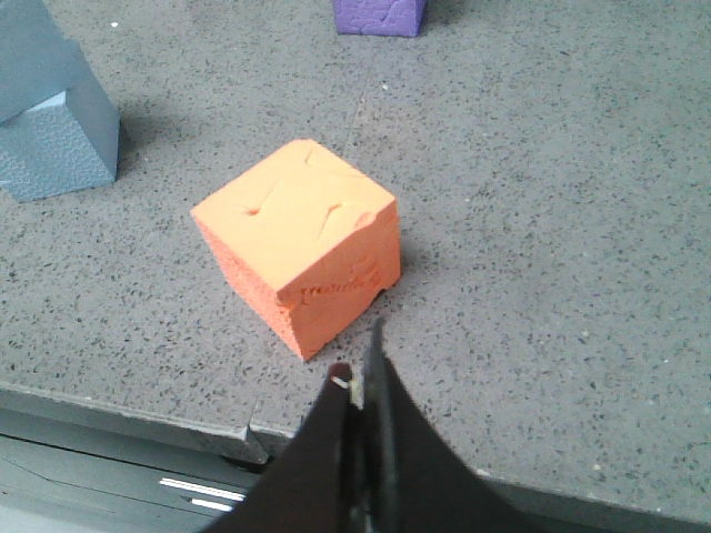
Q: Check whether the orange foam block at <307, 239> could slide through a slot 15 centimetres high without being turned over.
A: Yes.
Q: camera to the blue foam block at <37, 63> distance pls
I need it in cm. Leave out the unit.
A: 26.8
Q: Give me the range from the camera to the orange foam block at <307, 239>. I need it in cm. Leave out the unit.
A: 21.0
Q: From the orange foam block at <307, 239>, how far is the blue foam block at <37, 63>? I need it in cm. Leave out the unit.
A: 17.1
